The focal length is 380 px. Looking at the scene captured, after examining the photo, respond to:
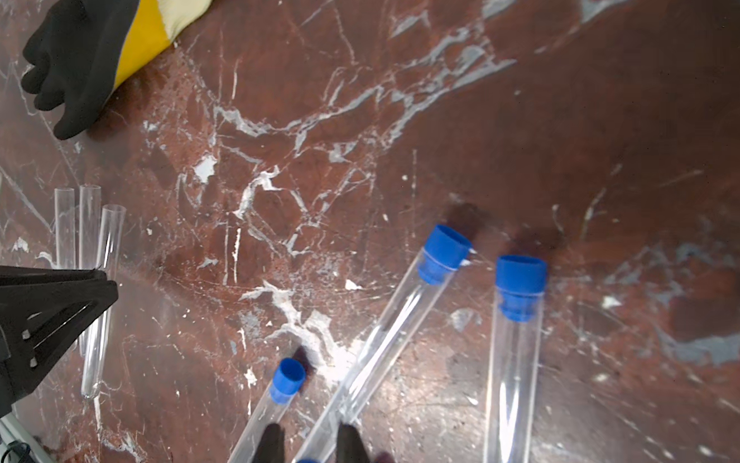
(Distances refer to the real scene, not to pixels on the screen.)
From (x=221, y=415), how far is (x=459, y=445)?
0.511 ft

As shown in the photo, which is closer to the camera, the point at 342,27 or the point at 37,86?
the point at 342,27

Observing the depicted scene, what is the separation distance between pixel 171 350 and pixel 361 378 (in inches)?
6.25

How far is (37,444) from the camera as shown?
1.349ft

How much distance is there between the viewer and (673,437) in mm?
139

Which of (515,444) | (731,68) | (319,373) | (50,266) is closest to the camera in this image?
(731,68)

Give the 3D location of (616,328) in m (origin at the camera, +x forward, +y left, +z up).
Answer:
(0.142, -0.080, -0.030)

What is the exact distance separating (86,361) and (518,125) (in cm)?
39.9

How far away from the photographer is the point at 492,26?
0.147 meters

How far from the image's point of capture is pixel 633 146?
0.135m

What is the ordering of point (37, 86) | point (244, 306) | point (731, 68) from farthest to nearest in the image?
point (37, 86) > point (244, 306) > point (731, 68)

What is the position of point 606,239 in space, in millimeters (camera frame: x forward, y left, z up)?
(141, -77, -2)

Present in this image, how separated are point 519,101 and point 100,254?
0.326m

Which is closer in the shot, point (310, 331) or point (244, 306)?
point (310, 331)

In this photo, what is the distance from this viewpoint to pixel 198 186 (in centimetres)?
22.8

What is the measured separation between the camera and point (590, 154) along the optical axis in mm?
140

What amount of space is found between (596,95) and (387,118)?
73mm

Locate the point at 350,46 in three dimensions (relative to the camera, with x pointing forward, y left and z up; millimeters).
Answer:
(172, 10, 79)

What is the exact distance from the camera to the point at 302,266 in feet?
0.648

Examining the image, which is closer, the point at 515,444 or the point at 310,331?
the point at 515,444

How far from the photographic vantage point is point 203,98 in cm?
21.8

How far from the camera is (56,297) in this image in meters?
0.206

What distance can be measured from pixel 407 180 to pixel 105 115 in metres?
0.257
